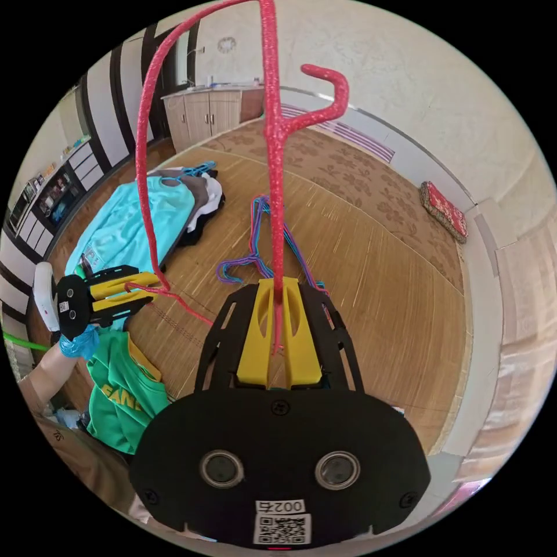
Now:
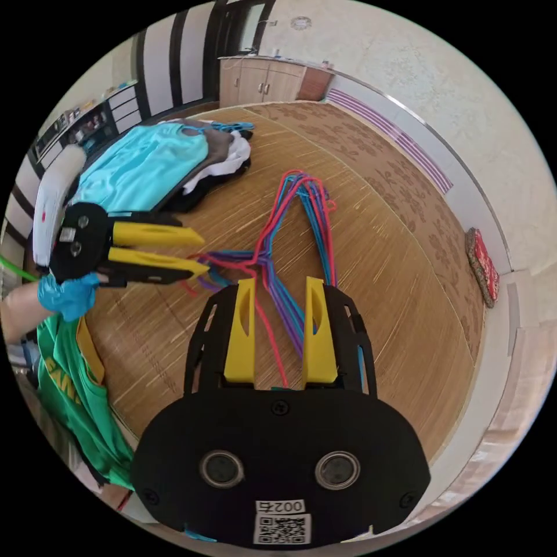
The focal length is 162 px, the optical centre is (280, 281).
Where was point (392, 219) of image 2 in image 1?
[339, 203]
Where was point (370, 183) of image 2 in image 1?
[316, 182]
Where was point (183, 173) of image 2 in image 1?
[185, 218]
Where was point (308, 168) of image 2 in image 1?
[266, 188]
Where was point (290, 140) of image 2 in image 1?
[246, 167]
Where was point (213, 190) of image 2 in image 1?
[207, 224]
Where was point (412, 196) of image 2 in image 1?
[355, 178]
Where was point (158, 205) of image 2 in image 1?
[174, 243]
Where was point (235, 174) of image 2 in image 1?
[218, 209]
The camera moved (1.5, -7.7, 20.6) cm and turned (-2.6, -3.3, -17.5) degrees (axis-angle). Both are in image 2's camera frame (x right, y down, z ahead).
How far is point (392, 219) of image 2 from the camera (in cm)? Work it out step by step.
Match in image 1: (339, 203)
Lens distortion: too large to triangulate
Depth by eye ~ 58.5 cm
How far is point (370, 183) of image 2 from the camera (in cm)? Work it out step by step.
Match in image 1: (316, 182)
Lens distortion: too large to triangulate
Depth by eye ~ 62.5 cm
